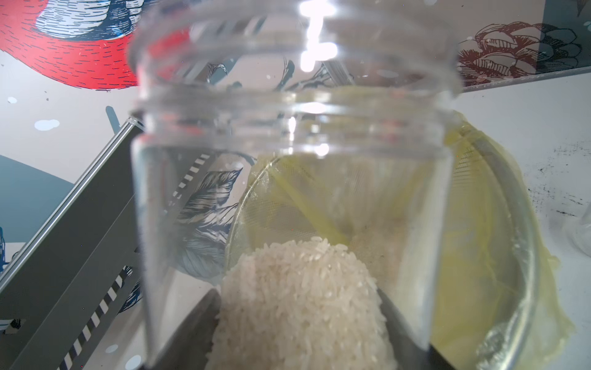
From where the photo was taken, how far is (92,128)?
1.068 ft

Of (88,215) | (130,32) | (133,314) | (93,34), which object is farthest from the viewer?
(133,314)

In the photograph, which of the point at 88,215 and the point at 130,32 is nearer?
the point at 88,215

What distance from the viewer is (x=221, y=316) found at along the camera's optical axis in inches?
3.05

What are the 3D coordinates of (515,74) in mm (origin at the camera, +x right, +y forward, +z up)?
(493, 461, 222)

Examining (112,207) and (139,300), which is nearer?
(112,207)

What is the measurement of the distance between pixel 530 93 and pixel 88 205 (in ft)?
2.51

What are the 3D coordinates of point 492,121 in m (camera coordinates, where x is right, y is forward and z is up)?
(0.392, 0.409, 0.109)

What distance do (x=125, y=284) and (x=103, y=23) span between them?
36.6cm

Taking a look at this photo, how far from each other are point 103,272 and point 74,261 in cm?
12.1

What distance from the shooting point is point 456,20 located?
0.42 m

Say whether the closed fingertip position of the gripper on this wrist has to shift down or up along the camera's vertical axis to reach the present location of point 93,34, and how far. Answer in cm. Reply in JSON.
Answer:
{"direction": "up", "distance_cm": 25.9}

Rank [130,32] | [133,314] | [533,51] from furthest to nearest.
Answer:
[533,51] > [133,314] > [130,32]

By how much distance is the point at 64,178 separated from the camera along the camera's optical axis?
312 mm

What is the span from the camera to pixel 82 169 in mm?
323

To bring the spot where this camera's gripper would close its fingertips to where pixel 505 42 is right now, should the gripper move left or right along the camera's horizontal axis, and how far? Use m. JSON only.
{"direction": "right", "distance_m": 0.426}

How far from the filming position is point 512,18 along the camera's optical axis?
1.252 ft

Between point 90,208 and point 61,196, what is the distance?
70 millimetres

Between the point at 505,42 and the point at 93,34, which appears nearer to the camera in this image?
the point at 93,34

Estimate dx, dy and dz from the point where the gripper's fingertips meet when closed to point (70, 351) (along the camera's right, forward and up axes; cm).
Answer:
(-23.0, 11.8, -11.4)

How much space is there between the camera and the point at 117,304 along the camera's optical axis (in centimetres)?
23.8

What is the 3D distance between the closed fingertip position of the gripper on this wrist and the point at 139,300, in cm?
44.1

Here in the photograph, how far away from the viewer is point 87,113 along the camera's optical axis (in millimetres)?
321

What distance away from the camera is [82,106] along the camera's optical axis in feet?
1.04

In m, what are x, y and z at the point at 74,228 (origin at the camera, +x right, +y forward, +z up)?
(-0.298, 0.281, -0.061)

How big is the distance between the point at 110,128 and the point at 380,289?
1.440 feet

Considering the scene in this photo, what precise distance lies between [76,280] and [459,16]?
0.70 metres
